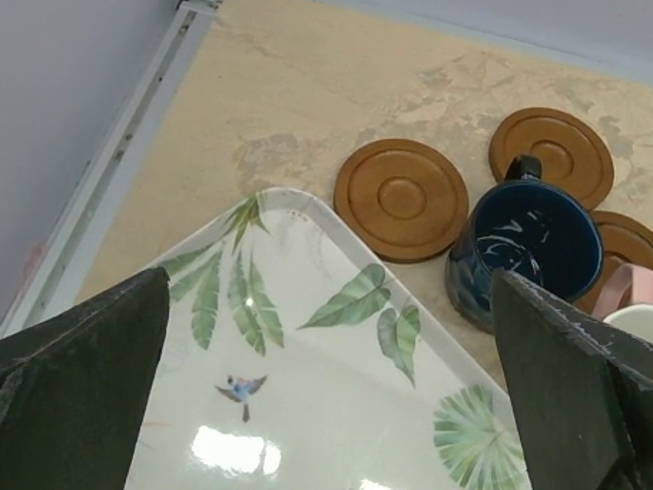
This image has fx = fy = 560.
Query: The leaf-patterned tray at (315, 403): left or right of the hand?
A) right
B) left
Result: B) left
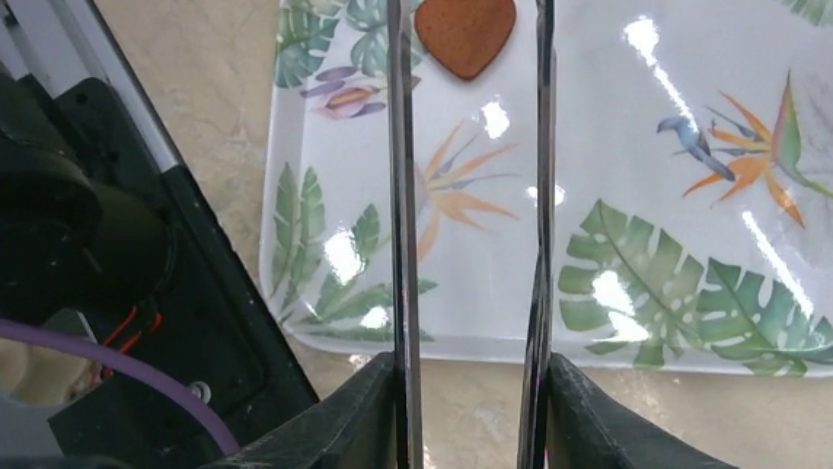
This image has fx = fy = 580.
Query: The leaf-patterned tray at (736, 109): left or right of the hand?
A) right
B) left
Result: A) right
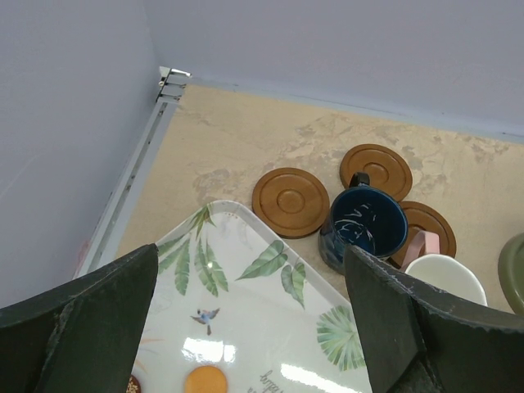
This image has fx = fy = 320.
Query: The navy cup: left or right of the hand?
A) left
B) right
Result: B) right
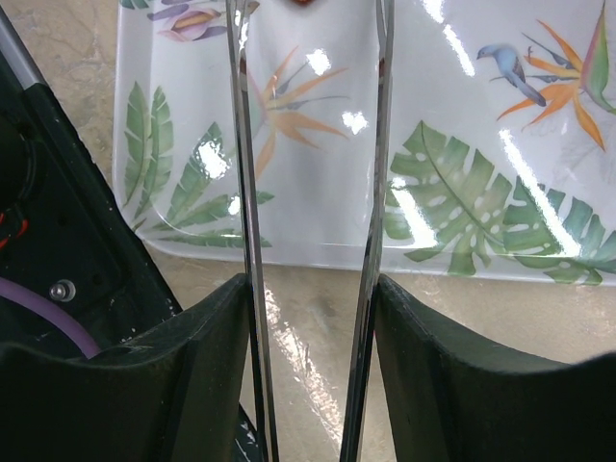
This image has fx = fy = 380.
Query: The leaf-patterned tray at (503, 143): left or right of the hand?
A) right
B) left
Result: A) right
